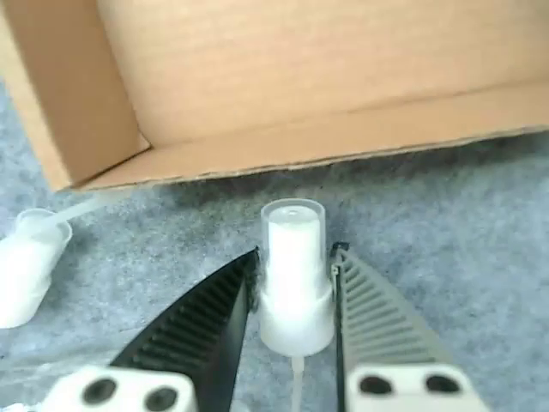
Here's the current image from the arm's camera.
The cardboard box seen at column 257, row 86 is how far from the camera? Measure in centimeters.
12 cm
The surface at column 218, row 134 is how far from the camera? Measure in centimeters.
12 cm
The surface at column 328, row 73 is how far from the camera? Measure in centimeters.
12 cm
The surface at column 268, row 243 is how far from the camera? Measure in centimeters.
12 cm
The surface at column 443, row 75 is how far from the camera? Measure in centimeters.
11 cm
